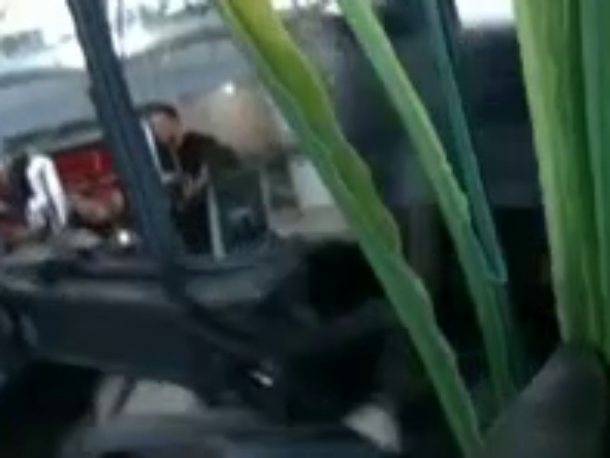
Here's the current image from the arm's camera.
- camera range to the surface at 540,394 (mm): 89
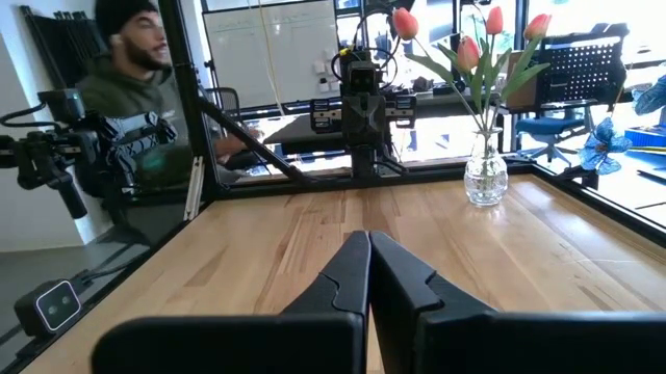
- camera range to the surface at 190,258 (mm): 535
